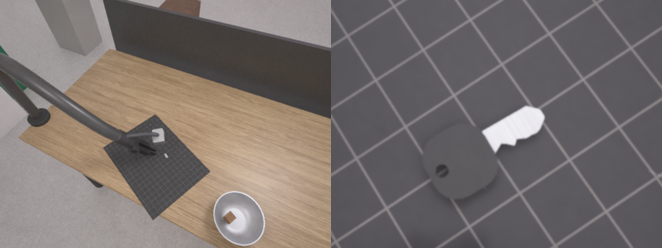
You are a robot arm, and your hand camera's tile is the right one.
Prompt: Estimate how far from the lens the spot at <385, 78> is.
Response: 11.9 centimetres

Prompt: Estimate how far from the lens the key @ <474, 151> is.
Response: 11.4 centimetres

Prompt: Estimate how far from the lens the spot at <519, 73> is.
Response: 12.2 centimetres

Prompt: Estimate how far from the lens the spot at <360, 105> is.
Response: 11.7 centimetres

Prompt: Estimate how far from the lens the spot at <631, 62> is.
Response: 12.5 centimetres

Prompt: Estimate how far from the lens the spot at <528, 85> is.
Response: 12.2 centimetres

